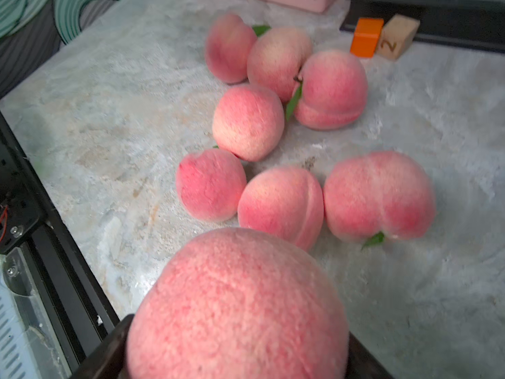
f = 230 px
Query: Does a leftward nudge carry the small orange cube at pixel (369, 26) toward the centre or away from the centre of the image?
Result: toward the centre
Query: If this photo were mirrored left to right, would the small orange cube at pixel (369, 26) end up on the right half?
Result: no
